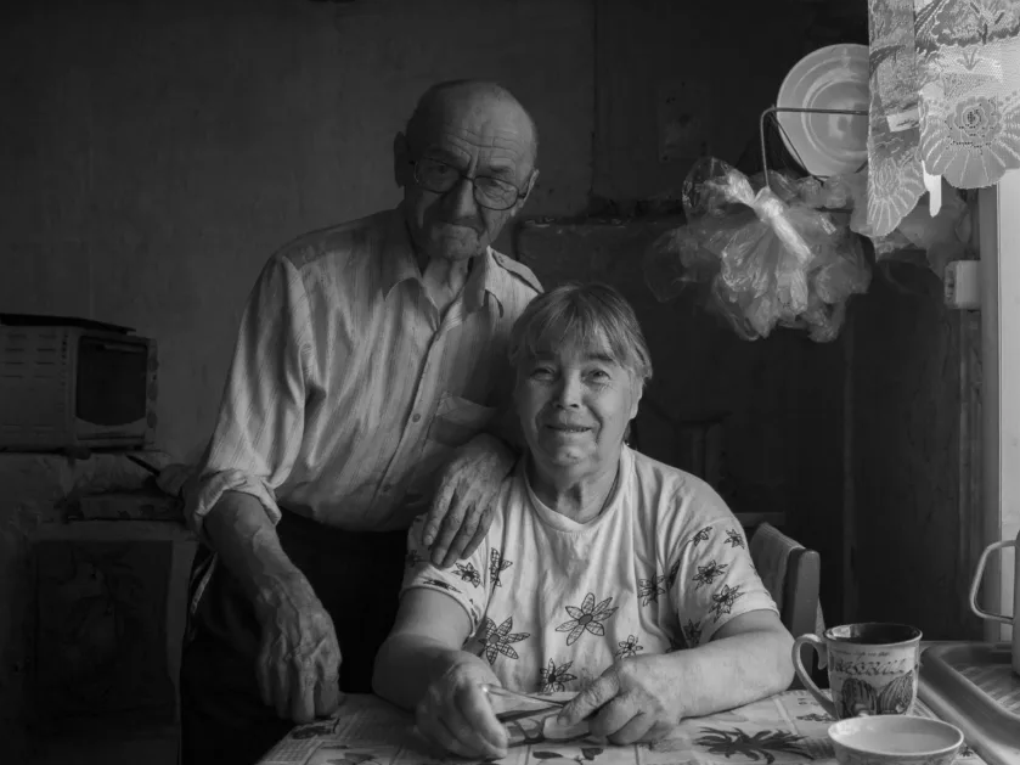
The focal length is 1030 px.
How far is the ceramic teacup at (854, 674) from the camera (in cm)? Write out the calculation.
Endpoints: (791, 658), (919, 658)
True span ≈ 13.9 cm
Apparent span = 919 − 791 = 128 px
Depth = focal length × true span ÷ apparent span = 1030 × 13.9 ÷ 128 = 111.9 cm
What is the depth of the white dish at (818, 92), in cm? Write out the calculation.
Endpoints: (828, 45), (827, 177)
True span ≈ 26.6 cm
Apparent span = √((828 − 827)² + (177 − 45)²) = 132 px
Depth = focal length × true span ÷ apparent span = 1030 × 26.6 ÷ 132 = 207.6 cm
